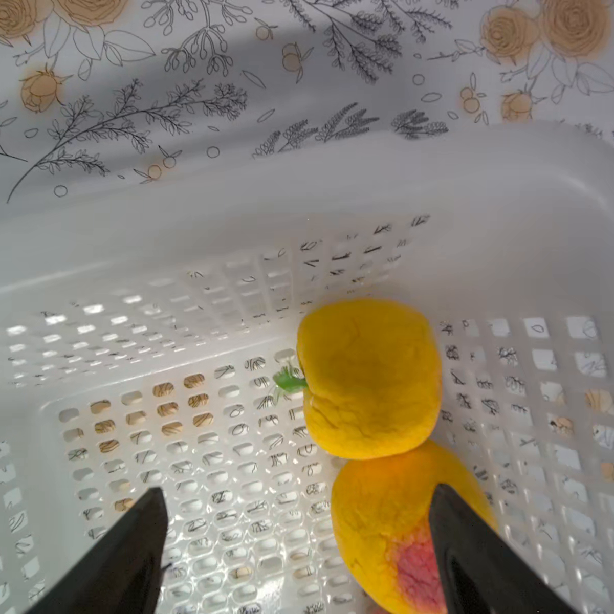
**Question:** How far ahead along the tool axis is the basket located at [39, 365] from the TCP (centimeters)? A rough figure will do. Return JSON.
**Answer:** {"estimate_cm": 5}

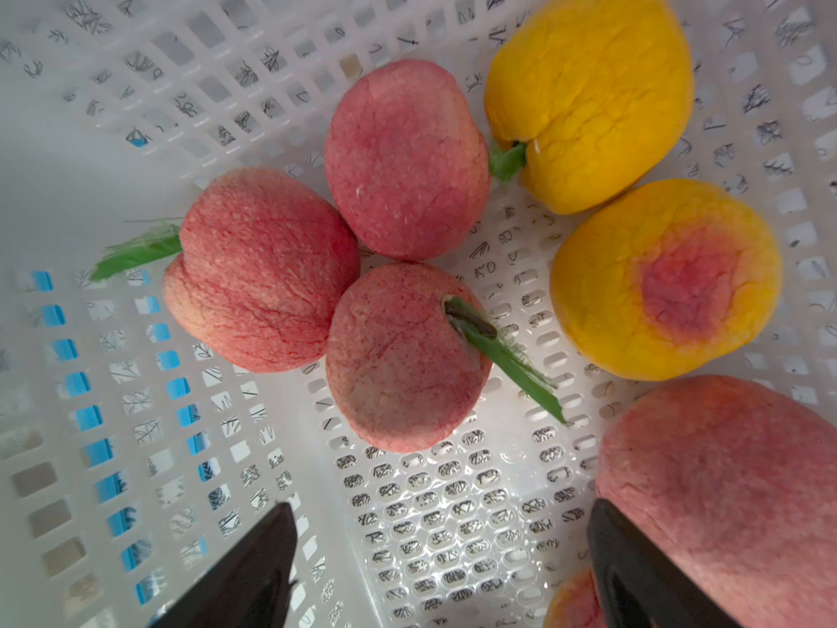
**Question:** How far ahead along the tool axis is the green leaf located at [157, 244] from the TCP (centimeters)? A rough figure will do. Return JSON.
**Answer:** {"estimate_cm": 5}

